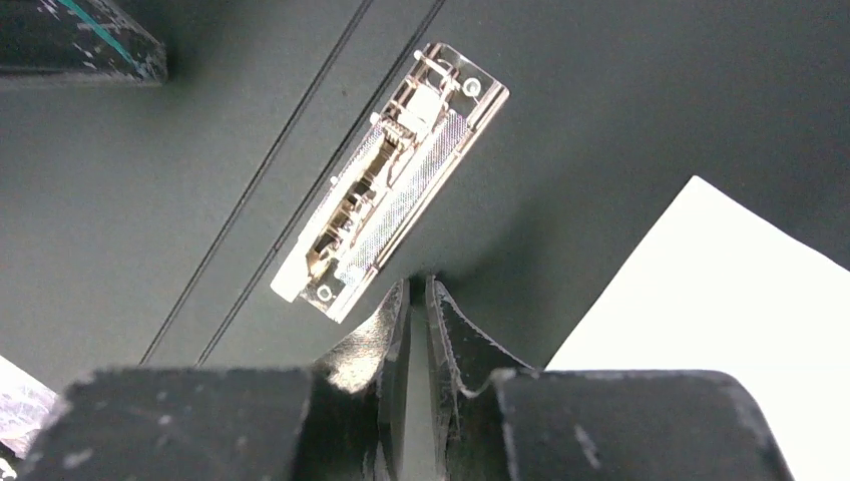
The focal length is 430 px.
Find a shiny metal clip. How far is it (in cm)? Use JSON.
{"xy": [429, 124], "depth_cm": 14.3}
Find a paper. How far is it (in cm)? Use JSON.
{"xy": [724, 300], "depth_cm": 14.3}
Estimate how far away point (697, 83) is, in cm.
13.3
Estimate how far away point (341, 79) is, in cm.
14.5
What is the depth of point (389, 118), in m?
0.145
